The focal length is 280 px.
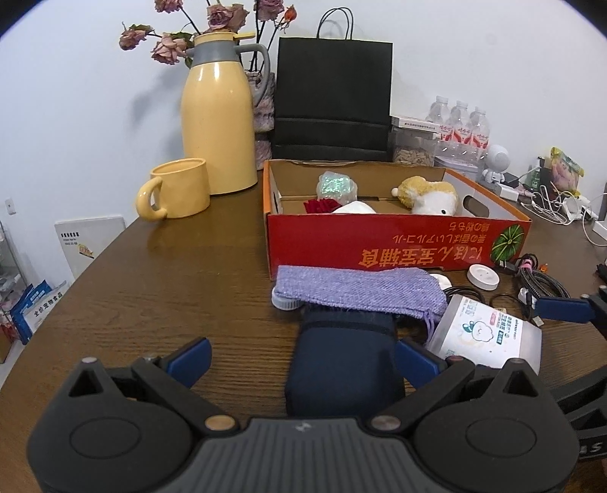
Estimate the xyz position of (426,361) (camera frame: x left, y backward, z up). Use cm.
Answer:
(-5.1, -10.4, -3.6)

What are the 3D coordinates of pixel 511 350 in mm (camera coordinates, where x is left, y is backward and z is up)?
(-138, -145, -51)

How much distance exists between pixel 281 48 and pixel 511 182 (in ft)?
2.323

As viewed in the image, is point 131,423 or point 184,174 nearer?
point 131,423

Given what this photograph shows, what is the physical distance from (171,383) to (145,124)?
850 mm

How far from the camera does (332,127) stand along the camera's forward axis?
560 mm

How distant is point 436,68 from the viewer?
0.554 m

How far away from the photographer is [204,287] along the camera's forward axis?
0.886 feet

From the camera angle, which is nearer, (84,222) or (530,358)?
(530,358)

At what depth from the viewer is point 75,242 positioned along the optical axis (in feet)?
2.886

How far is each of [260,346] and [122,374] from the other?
13.7cm

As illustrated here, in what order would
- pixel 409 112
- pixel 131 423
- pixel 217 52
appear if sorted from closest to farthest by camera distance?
pixel 131 423 < pixel 217 52 < pixel 409 112

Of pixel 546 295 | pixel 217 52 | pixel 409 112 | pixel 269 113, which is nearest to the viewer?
pixel 546 295

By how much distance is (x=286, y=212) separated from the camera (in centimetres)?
41.2

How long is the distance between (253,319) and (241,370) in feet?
0.173

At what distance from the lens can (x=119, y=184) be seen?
752 millimetres

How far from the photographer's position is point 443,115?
59.4 cm

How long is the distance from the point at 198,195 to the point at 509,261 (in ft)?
1.517

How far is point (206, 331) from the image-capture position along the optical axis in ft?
0.729

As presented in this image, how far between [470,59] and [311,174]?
64.4 cm

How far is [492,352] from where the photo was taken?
0.147 meters

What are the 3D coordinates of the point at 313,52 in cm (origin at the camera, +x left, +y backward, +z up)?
(-2.2, -44.7, 45.3)

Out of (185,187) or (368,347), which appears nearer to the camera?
(368,347)
